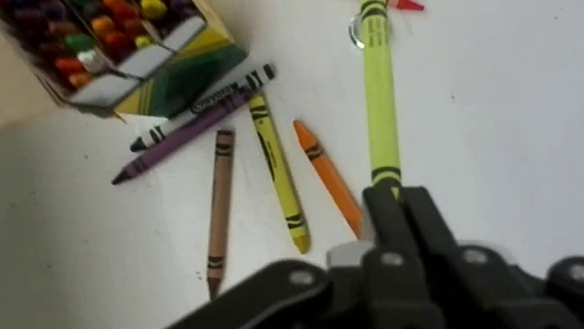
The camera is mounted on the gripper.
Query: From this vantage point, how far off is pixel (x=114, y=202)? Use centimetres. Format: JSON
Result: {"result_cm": 36.2}
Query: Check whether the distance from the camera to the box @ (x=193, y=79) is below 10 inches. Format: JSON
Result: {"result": false}
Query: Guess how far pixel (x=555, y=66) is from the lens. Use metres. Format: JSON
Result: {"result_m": 0.332}
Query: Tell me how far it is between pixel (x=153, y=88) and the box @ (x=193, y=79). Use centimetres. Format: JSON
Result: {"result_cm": 3.6}
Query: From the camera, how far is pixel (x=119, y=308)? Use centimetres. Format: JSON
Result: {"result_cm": 36.4}
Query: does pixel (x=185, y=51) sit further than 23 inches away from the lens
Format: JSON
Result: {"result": false}
